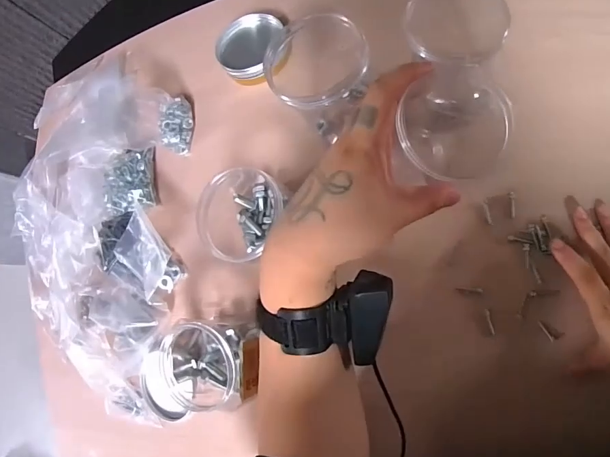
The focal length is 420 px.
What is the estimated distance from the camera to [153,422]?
1.565 feet

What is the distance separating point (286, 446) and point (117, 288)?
0.32 meters

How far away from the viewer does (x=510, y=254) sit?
367 mm

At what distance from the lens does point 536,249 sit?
1.185ft

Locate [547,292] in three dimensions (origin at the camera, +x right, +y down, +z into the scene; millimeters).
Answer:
(231, 60, 352)

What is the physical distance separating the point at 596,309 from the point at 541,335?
62mm

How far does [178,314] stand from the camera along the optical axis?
0.48 m

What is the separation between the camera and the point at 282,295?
0.29 metres

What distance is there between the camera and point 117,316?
0.48 metres

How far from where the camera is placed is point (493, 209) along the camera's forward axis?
0.38m

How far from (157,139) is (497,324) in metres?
0.45

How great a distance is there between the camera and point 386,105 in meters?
0.27

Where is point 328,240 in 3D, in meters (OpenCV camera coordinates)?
(0.016, 0.008, 0.280)

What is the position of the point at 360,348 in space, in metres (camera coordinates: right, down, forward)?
(0.041, 0.092, 0.312)

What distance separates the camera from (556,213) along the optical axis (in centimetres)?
35.8
